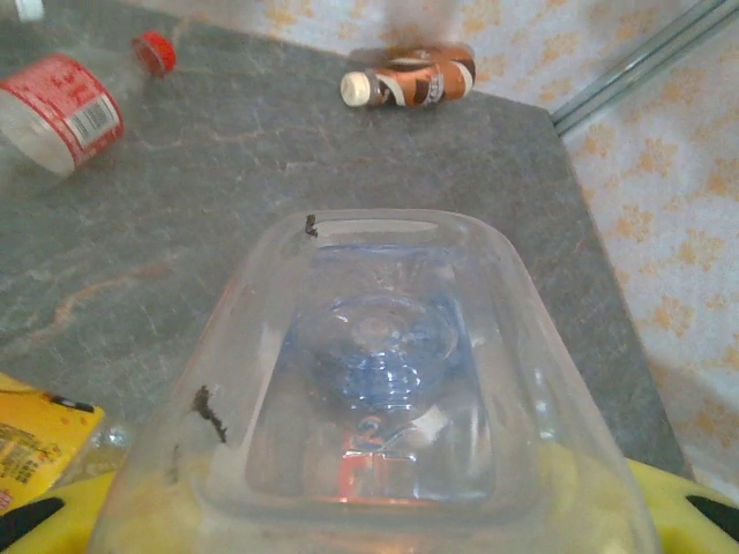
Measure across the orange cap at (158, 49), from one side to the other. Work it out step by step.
Physical size: about 2.5 cm
Edges: (143, 62), (168, 41)
Size in pixels = sqrt((168 - 143)^2 + (62 - 41)^2) = 33 px
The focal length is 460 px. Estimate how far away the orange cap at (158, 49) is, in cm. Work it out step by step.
Distance = focal length * physical size / size in pixels = 460 * 2.5 / 33 = 34.8 cm
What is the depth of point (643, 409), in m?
0.57
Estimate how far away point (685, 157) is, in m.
0.60
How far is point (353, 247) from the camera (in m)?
0.14
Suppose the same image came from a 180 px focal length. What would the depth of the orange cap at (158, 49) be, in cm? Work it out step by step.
Distance = focal length * physical size / size in pixels = 180 * 2.5 / 33 = 13.6 cm
